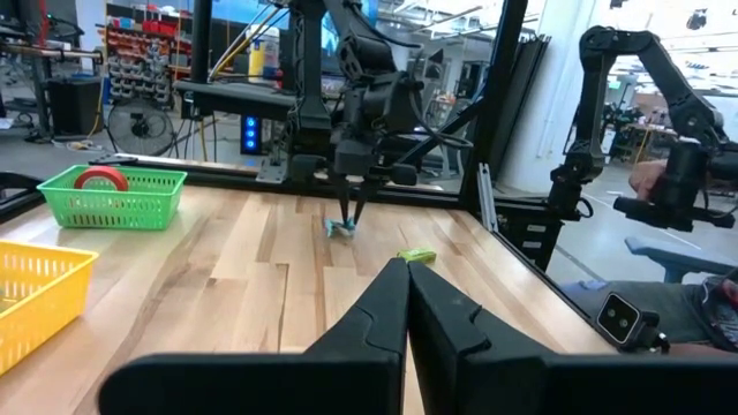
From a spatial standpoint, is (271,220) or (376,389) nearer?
(376,389)

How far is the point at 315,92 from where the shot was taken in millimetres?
619

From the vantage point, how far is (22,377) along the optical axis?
0.254 metres

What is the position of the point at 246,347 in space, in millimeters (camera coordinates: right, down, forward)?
(-105, 113, 309)

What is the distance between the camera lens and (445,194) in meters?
0.829

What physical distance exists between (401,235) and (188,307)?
34.0 cm

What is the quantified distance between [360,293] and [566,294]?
0.950ft

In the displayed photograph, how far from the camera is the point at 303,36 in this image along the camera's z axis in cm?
60.0

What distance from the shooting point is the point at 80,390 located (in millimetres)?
252

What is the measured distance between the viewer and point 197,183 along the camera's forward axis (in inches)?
26.85

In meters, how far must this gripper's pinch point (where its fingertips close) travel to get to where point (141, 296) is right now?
0.330

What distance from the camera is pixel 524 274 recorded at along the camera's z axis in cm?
54.5

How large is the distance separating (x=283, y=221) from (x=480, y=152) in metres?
0.426

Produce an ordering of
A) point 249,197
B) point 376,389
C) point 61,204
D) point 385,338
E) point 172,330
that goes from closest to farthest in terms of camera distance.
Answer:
point 376,389, point 385,338, point 172,330, point 61,204, point 249,197

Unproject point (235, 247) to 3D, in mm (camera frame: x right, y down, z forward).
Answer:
(-172, 45, 470)

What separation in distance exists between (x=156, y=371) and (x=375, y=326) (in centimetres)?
3.8

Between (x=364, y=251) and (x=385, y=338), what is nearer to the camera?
(x=385, y=338)

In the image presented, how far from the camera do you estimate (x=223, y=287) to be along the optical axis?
37.8 centimetres

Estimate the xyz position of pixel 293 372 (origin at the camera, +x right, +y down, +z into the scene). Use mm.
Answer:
(-7, 15, 35)

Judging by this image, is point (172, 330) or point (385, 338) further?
point (172, 330)

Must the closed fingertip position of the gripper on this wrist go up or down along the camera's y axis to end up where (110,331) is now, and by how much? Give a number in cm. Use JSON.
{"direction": "down", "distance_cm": 7.8}

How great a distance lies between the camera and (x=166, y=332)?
30.8 cm

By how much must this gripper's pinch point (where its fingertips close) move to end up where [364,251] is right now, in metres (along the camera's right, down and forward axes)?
(-0.021, 0.037, 0.412)

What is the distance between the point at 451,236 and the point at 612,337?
273 mm

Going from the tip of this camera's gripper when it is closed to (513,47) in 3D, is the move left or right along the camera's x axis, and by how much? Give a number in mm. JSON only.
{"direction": "right", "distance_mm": 241}

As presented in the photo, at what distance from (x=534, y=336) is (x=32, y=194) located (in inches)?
27.12

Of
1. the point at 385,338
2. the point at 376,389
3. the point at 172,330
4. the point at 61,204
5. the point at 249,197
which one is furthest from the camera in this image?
the point at 249,197
